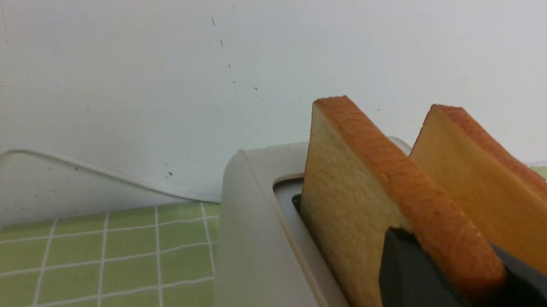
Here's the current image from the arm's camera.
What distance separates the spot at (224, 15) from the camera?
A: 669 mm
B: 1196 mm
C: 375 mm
C
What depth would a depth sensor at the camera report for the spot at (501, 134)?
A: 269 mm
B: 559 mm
B
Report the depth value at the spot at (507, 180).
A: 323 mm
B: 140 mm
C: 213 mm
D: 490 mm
B
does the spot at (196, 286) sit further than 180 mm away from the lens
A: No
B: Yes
B
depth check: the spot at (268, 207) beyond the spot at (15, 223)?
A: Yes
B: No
B
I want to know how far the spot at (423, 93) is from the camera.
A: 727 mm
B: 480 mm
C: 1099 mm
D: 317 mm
B
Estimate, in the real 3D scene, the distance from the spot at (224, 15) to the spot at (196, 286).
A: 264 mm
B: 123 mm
A
